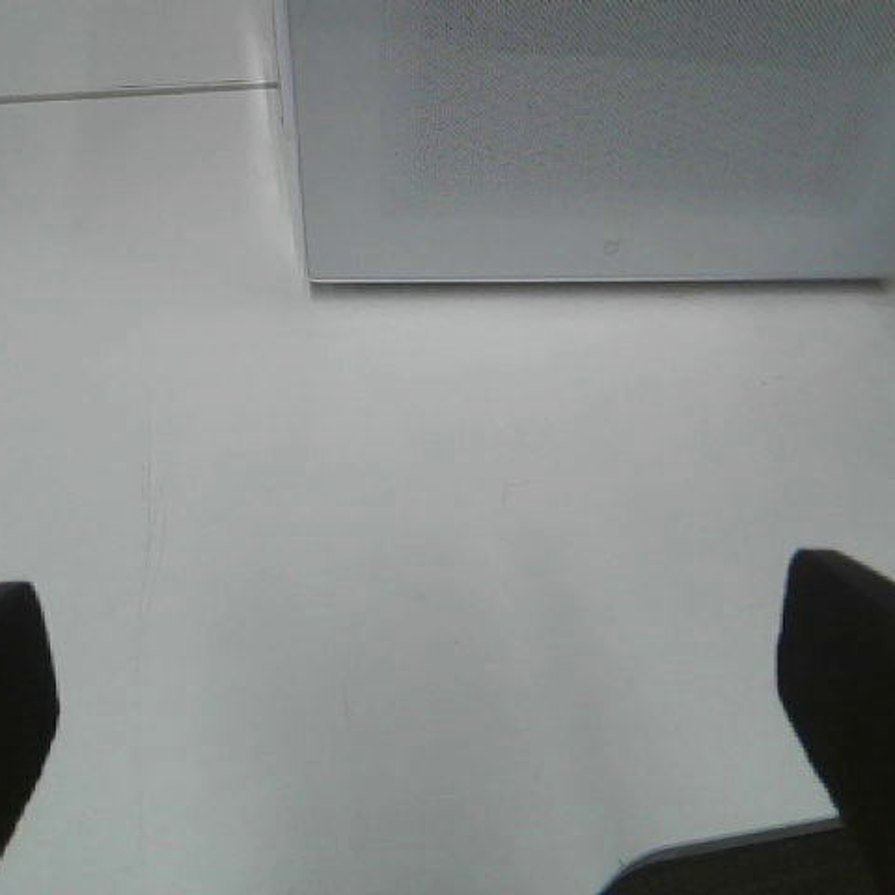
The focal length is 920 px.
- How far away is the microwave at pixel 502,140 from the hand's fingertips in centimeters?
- approximately 41.0cm
